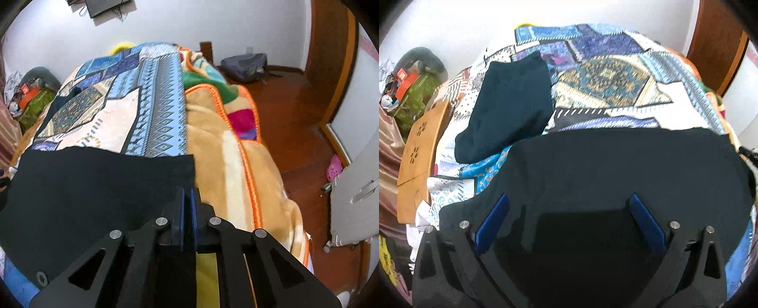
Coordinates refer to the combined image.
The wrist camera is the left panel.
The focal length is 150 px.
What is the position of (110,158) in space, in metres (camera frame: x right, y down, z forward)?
(-0.085, 0.001, 0.153)

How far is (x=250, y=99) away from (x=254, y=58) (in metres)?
1.245

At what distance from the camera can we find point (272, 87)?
1108 millimetres

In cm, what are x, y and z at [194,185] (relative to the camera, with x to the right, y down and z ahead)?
(0.9, 2.8, 14.6)

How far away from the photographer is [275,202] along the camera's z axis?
0.148 meters

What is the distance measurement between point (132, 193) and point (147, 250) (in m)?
0.084

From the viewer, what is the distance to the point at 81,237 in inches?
3.70

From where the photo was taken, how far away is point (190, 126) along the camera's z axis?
205 millimetres

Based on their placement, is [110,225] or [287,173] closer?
[110,225]

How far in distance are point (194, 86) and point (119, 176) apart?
0.197m

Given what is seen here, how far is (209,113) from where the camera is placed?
22.2cm

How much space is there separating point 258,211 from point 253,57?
55.93 inches

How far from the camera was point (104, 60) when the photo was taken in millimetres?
530

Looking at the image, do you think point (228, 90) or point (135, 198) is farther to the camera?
point (228, 90)

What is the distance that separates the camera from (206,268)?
108 millimetres

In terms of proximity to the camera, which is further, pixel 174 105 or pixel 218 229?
pixel 174 105

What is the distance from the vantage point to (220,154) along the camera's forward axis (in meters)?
0.174
